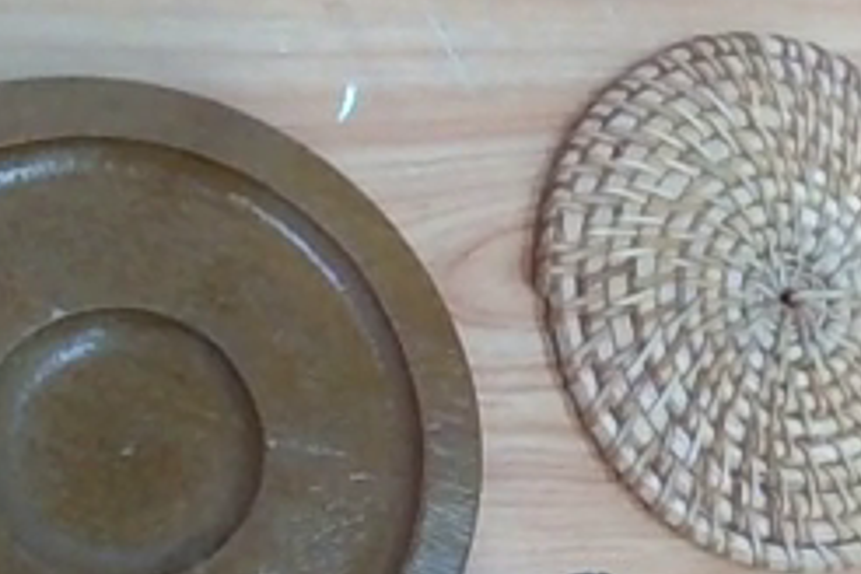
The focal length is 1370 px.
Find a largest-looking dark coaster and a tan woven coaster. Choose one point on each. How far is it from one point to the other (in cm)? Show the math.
Largest-looking dark coaster: at (78, 460), depth ~ 19.8 cm
Tan woven coaster: at (761, 246), depth ~ 26.5 cm
Offset in the image plane ~ 11.3 cm
Depth offset = 26.5 - 19.8 = 6.7 cm
Distance = sqrt(offset in the image plane**2 + depth offset**2) = sqrt(11.3**2 + 6.7**2) = 13.1 cm
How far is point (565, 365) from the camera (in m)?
0.243
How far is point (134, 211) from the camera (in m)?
0.204
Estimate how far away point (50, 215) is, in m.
0.198
